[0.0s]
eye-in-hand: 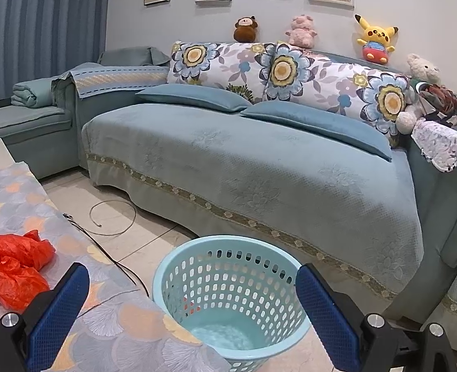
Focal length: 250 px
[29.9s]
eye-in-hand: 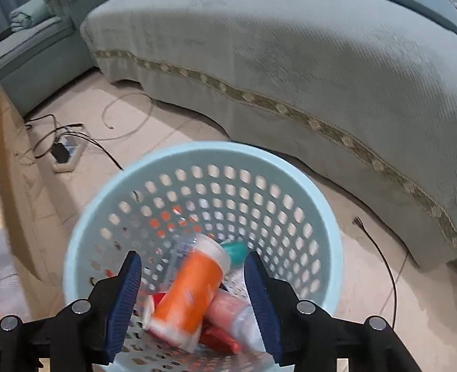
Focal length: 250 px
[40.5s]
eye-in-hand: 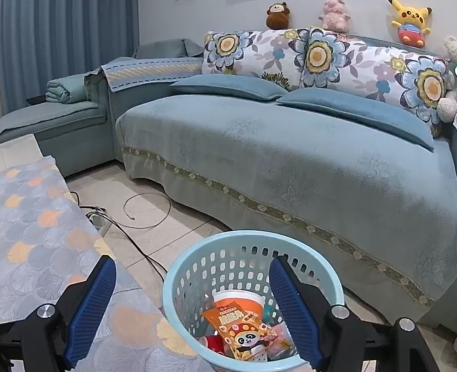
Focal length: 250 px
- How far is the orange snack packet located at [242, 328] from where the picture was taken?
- approximately 358 millimetres
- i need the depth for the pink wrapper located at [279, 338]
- approximately 348 millimetres
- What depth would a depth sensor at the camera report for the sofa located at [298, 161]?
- approximately 662 millimetres
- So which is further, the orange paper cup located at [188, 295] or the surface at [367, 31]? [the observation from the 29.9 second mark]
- the surface at [367, 31]
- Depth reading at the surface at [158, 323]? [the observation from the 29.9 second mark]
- approximately 234 millimetres
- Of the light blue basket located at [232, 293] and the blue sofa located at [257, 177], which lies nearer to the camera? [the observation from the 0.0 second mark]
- the light blue basket
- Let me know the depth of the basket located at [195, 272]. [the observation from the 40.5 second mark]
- approximately 421 millimetres
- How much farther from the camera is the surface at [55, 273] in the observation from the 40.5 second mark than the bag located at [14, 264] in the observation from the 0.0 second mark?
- 57 millimetres
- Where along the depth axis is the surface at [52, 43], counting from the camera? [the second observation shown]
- approximately 907 millimetres
